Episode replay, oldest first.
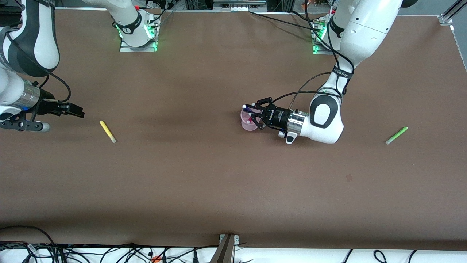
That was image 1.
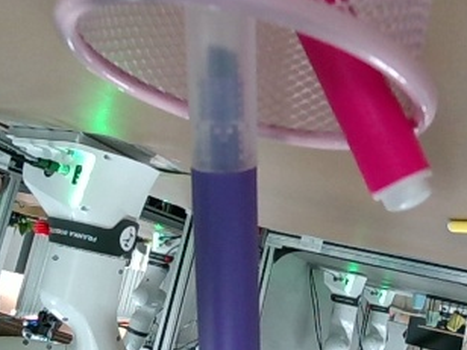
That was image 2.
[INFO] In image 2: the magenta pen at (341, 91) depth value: 13 centimeters.
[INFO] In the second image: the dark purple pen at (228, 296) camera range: 13 centimeters.
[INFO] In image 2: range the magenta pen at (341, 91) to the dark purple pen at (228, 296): 5 centimeters.
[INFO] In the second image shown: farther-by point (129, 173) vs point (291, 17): 72 centimeters.
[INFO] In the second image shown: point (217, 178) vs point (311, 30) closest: Point (311, 30).
